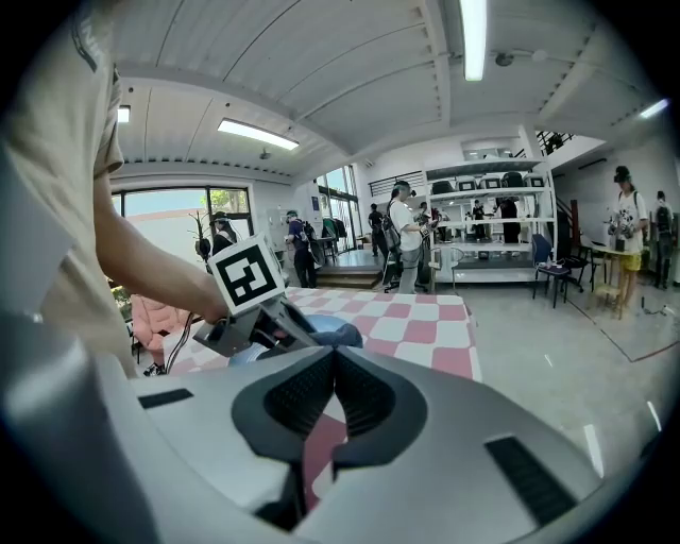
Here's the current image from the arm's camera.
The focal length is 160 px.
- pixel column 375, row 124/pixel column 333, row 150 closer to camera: pixel column 375, row 124
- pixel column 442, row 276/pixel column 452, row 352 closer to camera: pixel column 452, row 352
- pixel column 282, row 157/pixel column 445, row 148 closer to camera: pixel column 282, row 157
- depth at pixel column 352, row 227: 6.23m
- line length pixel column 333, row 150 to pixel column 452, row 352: 3.86m
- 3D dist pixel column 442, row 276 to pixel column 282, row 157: 3.83m
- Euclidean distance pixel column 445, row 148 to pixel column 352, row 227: 5.33m
